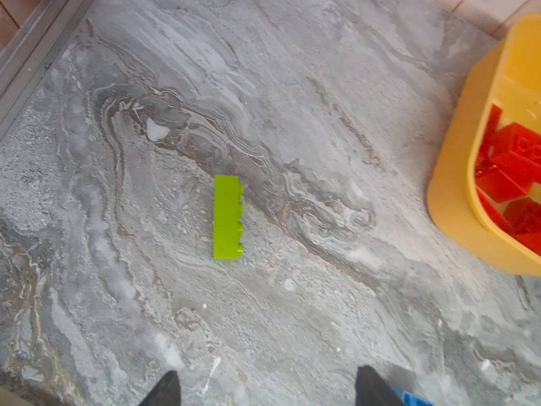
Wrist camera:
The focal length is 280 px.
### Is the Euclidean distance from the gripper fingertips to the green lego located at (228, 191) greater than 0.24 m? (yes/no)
no

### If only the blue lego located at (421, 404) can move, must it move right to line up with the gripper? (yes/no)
no

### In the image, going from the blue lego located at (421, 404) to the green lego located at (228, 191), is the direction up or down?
up

